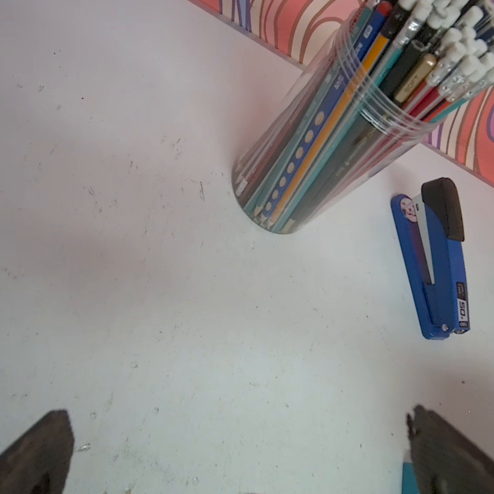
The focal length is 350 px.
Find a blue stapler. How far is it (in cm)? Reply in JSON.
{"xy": [426, 218], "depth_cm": 36.5}
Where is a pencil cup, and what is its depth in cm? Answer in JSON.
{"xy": [339, 132], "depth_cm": 21.5}
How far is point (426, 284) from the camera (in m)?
0.354
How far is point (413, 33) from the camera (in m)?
0.166
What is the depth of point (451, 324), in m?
0.327
